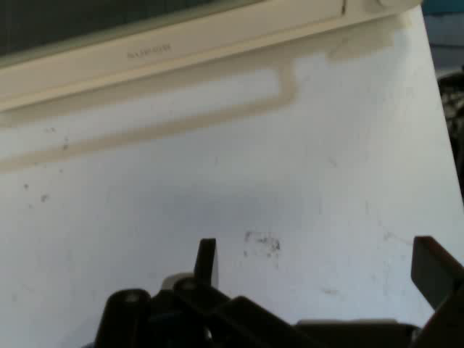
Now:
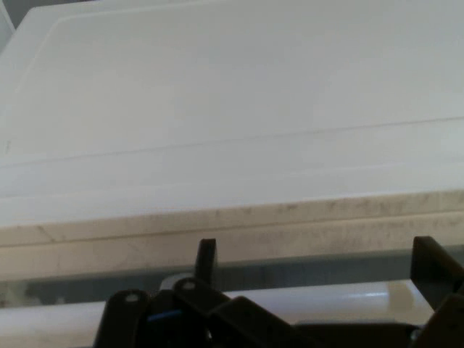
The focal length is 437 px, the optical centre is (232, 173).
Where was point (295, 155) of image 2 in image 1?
out of view
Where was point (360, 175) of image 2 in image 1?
out of view
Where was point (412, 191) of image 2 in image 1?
out of view
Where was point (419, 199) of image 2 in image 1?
out of view
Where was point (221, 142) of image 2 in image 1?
out of view
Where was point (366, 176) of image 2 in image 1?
out of view
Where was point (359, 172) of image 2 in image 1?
out of view
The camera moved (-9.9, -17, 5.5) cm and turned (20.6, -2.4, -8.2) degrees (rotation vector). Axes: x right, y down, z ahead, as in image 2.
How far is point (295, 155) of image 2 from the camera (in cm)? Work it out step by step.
Match in image 1: out of view, so can't triangulate
Depth by eye ≈ 26.8 cm
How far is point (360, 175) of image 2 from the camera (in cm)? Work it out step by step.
Match in image 1: out of view, so can't triangulate
Depth by eye ≈ 25.0 cm
